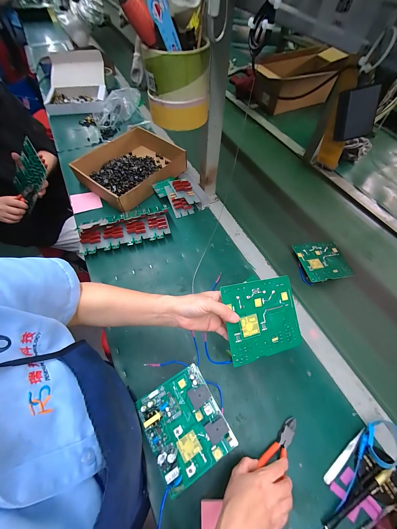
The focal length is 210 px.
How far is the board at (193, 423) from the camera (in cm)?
32.4
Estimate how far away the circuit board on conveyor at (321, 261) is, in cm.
55.7
